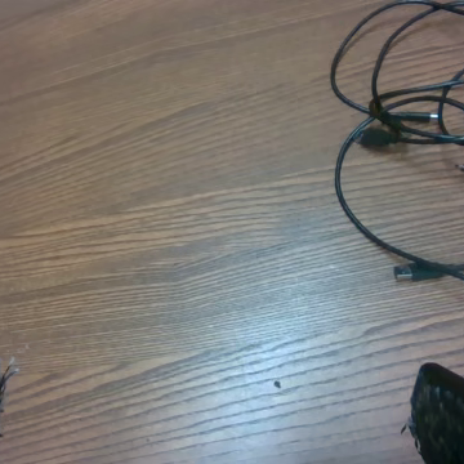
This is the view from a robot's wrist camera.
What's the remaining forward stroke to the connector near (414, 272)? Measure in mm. 251 mm
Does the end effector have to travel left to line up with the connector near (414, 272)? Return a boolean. false
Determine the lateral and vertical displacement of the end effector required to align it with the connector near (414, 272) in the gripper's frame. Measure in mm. right 179 mm and down 117 mm
